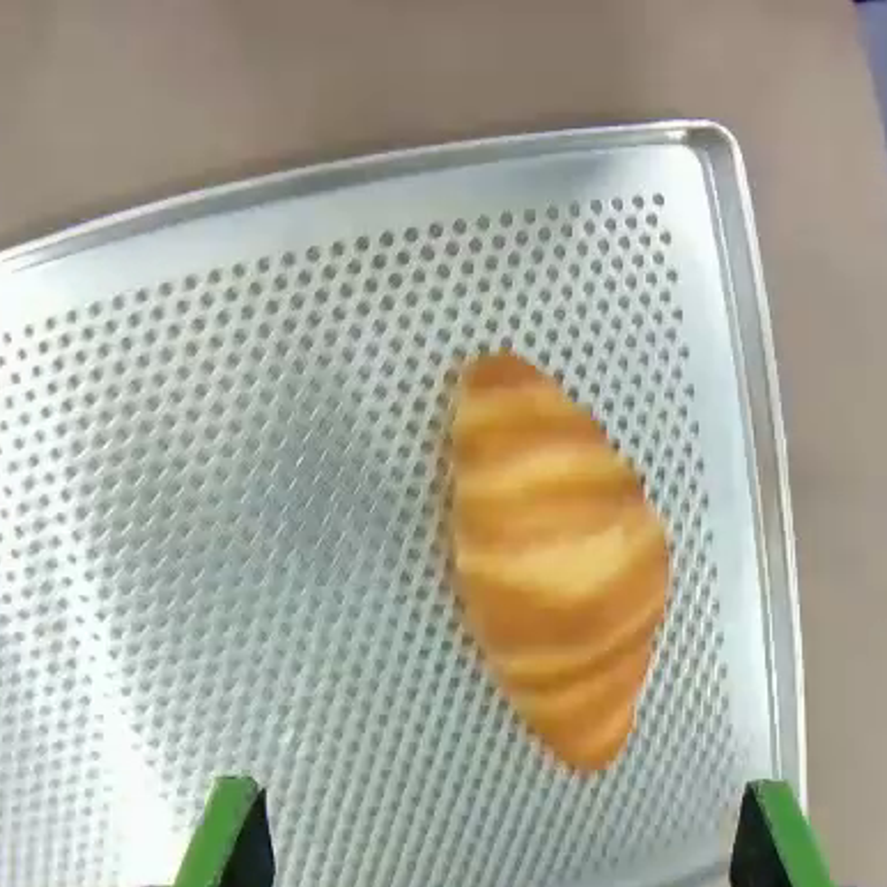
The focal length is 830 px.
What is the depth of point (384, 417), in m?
0.271
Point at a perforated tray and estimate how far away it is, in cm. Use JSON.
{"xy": [102, 490], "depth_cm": 25.2}
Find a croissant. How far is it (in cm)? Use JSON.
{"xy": [557, 527], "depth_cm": 24.4}
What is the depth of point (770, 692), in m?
0.332
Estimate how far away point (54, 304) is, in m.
0.235
